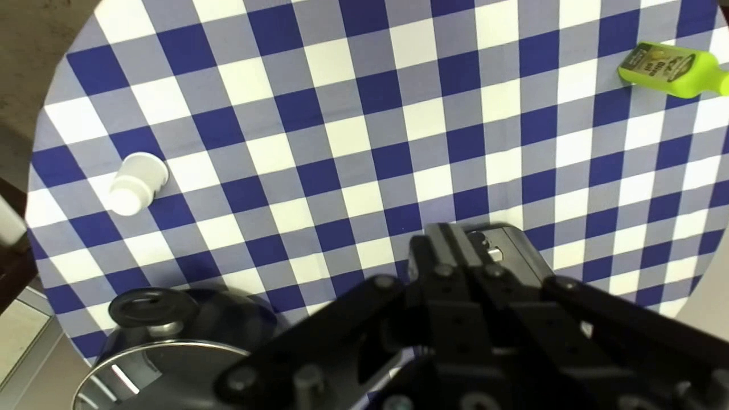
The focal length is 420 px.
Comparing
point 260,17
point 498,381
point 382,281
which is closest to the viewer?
point 498,381

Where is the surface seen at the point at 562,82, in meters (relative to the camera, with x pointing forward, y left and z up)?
(0.467, -0.222, 0.138)

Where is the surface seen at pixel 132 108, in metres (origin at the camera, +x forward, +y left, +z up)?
(0.428, 0.237, 0.100)

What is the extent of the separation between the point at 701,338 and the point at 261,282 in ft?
1.65

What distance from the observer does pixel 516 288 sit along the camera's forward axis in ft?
0.40

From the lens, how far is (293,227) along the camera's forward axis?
517 millimetres

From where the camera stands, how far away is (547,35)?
0.44 metres

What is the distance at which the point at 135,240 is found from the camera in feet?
1.64

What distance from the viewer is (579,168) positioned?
0.52 meters

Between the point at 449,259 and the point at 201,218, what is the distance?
42.0 cm

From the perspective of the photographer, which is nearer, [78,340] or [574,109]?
[574,109]

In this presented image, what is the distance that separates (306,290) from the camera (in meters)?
0.56

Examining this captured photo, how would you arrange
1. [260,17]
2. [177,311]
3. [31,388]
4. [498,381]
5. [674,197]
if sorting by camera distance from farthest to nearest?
1. [31,388]
2. [674,197]
3. [177,311]
4. [260,17]
5. [498,381]

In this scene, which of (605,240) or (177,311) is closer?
(177,311)

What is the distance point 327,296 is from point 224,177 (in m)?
0.21

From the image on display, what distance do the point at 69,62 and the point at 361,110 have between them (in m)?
0.29

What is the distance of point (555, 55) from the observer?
0.45 meters

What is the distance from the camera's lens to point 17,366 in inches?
48.79

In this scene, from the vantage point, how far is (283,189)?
491 millimetres

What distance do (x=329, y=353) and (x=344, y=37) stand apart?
383mm

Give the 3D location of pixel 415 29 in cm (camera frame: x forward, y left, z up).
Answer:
(42.3, -5.2, 17.9)

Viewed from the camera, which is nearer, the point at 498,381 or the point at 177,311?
the point at 498,381

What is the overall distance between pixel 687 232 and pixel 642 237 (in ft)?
0.22
